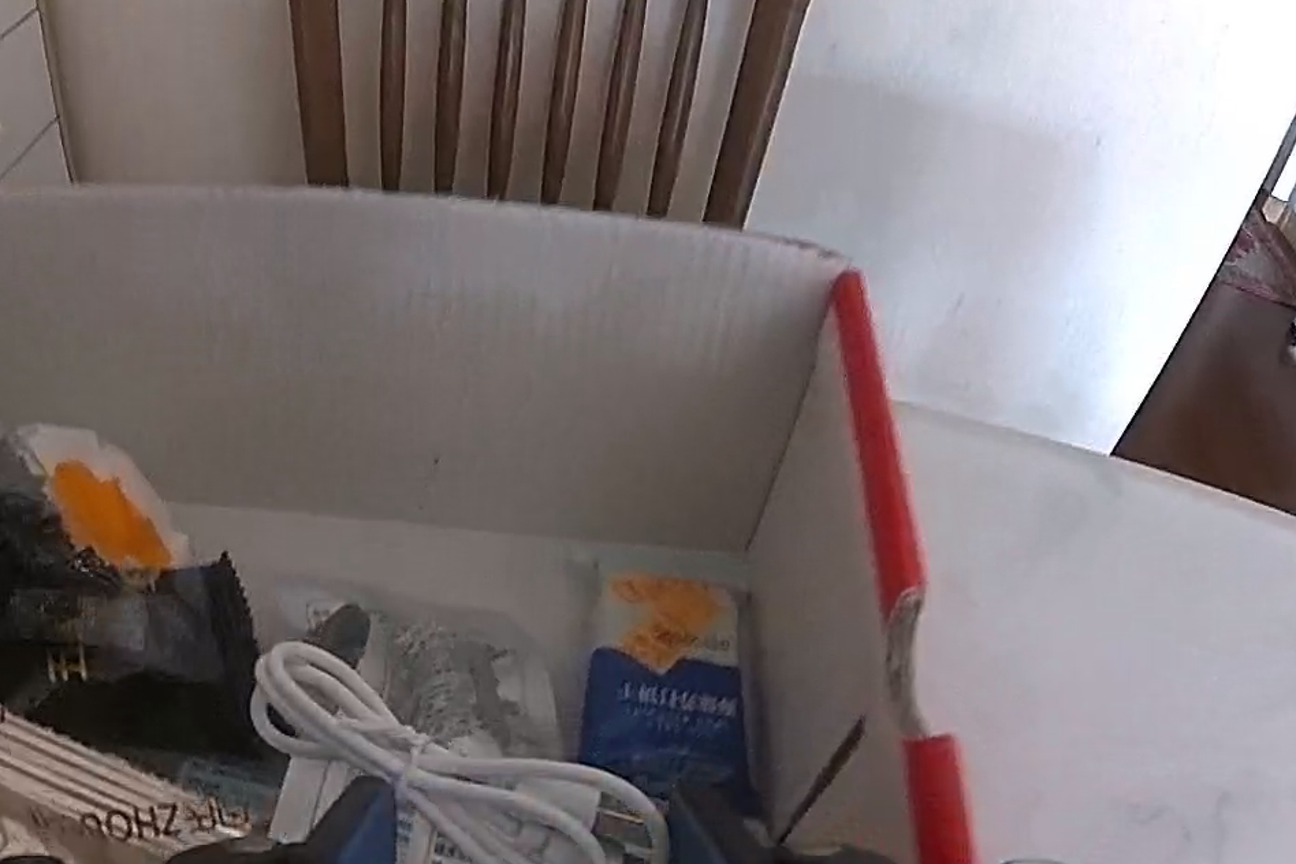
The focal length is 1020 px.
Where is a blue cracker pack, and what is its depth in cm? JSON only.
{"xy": [660, 714], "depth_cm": 24.3}
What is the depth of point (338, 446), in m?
0.276
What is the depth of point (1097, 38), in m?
0.764
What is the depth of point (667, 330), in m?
0.237
